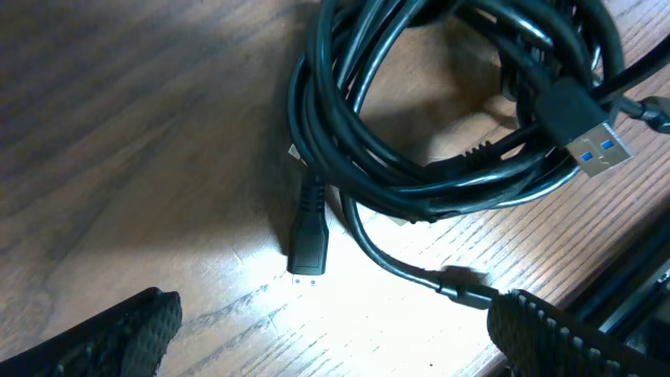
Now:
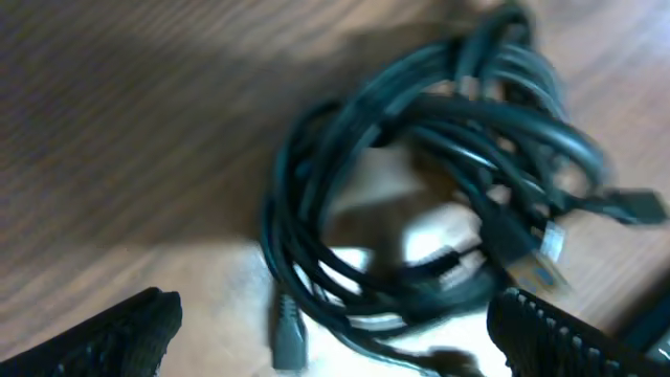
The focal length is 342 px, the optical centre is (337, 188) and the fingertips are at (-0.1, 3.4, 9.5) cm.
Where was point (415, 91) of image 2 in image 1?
out of view
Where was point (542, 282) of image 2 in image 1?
[606, 155]
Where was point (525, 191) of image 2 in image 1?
[582, 61]
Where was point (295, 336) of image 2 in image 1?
[316, 235]
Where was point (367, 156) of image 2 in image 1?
[400, 49]
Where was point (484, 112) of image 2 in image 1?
out of view
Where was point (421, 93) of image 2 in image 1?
out of view
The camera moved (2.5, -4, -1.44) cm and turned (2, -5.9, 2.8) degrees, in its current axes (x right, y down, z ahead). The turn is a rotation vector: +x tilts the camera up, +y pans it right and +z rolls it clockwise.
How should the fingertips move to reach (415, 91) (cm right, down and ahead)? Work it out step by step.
Match in image 1: out of view, so can't triangulate
Depth by eye ≈ 11.8 cm
Right of the camera = (x - centre x) × depth / focal length = (415 - 337) × 11.8 / 342 = 2.7 cm
Down from the camera = (y - centre y) × depth / focal length = (91 - 188) × 11.8 / 342 = -3.3 cm
Offset = (right, down, depth) - fingertips = (2.7, -3.3, 11.8) - (-0.1, 3.4, 9.5) = (2.8, -6.7, 2.3) cm
Is that point where the fingertips would close? no
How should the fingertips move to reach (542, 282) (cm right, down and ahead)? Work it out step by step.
Match in image 1: (606, 155)
Lens distortion: small
Without the rotation = (606, 155) rotated by (-2, 5.9, -2.8) degrees = (665, 149)
Disparity in y = 149 - 282 = -133 px
Pixels from centre = 149 - 188 = -39 px
Depth = (focal length × move down - pixels from centre × move ahead) / disparity = (342 × (-4) - (-39) × (-1.44)) / (-133) = (-1368 - 56.16) / (-133) = -1424.16 / (-133) = 10.7 cm
Right of the camera = (x - centre x) × depth / focal length = (542 - 337) × 10.7 / 342 = 6.4 cm
Down from the camera = (y - centre y) × depth / focal length = (282 - 188) × 10.7 / 342 = 2.9 cm
Offset = (right, down, depth) - fingertips = (6.4, 2.9, 10.7) - (-0.1, 3.4, 9.5) = (6.5, -0.5, 1.2) cm
Is that point where the fingertips would close? no
